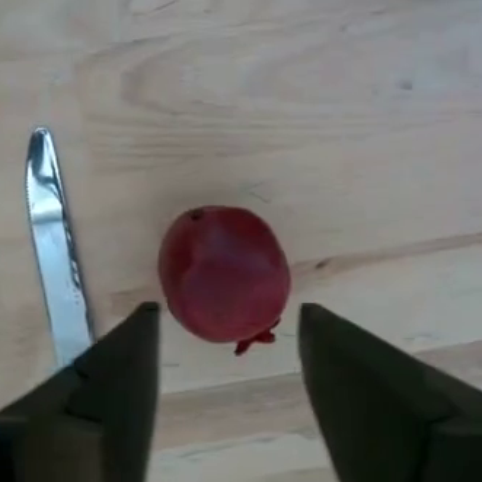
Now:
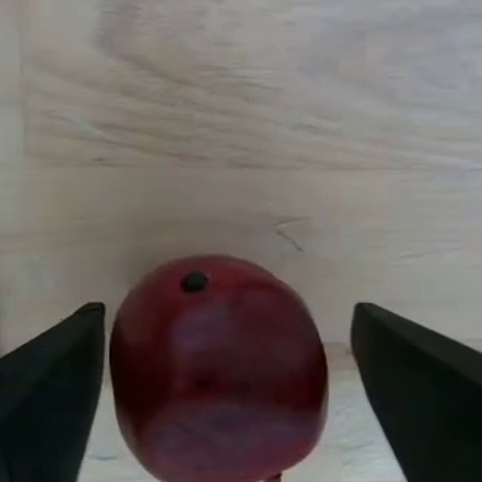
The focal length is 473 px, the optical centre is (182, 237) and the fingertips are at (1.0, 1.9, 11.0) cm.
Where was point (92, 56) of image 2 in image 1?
[123, 107]
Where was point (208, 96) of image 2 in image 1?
[195, 118]
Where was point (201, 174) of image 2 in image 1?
[199, 164]
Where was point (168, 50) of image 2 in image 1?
[166, 96]
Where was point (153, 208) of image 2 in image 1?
[173, 190]
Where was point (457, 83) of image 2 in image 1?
[342, 84]
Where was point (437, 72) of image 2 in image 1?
[328, 80]
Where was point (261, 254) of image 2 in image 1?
[242, 203]
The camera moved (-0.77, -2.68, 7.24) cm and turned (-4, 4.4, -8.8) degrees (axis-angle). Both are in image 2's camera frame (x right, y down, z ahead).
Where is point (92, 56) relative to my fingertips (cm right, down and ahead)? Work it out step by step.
Same point in image 1: (123, 107)
Lens distortion: small
Corrected for the turn = (123, 107) rotated by (4, -4.4, 8.8) degrees = (108, 58)
Shift in x = 108 − 92 = 16 px
Pixels from centre = 108 − 182 = -74 px
Depth = (focal length × move right − pixels from centre × move ahead) / shift = (473 × (-0.77) − (-74) × 7.24) / 16 = (-364.21 − (-535.76)) / 16 = 171.55 / 16 = 10.7 cm
Right of the camera = (x − centre x) × depth / focal length = (92 − 182) × 10.7 / 473 = -2.0 cm
Down from the camera = (y − centre y) × depth / focal length = (56 − 237) × 10.7 / 473 = -4.1 cm
Offset = (right, down, depth) − fingertips = (-2.0, -4.1, 10.7) − (1.0, 1.9, 11.0) = (-3.0, -6.0, -0.3) cm
Would the fingertips close on that exact spot? no
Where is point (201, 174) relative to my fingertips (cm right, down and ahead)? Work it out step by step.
Same point in image 1: (199, 164)
Lens distortion: small
Corrected for the turn = (199, 164) rotated by (4, -4.4, 8.8) degrees = (176, 131)
Shift in y = 131 − 174 = -43 px
Pixels from centre = 131 − 237 = -106 px
Depth = (focal length × move down − pixels from centre × move ahead) / shift = (473 × (-2.68) − (-106) × 7.24) / (-43) = (-1267.64 − (-767.44)) / (-43) = -500.2 / (-43) = 11.6 cm
Right of the camera = (x − centre x) × depth / focal length = (201 − 182) × 11.6 / 473 = 0.5 cm
Down from the camera = (y − centre y) × depth / focal length = (174 − 237) × 11.6 / 473 = -1.5 cm
Offset = (right, down, depth) − fingertips = (0.5, -1.5, 11.6) − (1.0, 1.9, 11.0) = (-0.5, -3.4, 0.6) cm
Would the fingertips close on that exact spot? no
